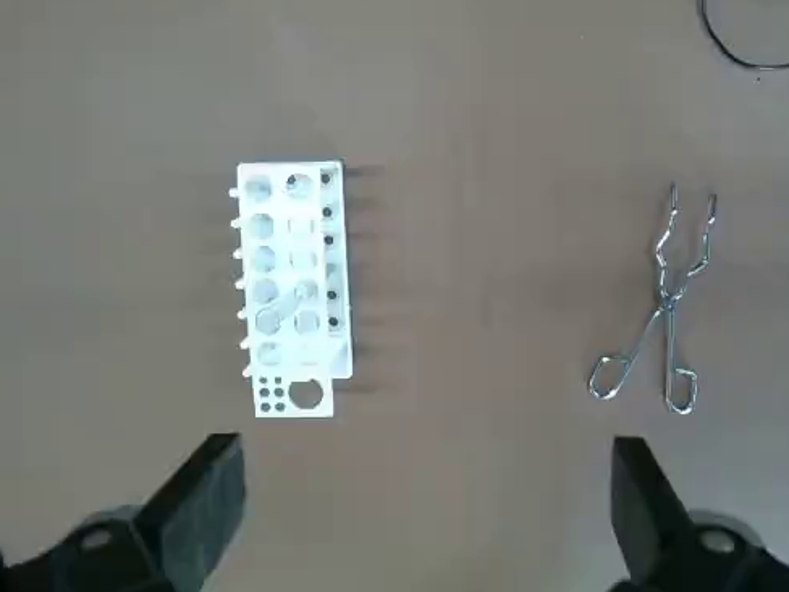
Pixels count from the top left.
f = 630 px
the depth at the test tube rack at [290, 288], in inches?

~21 inches.

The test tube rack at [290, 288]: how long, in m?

~0.22 metres.

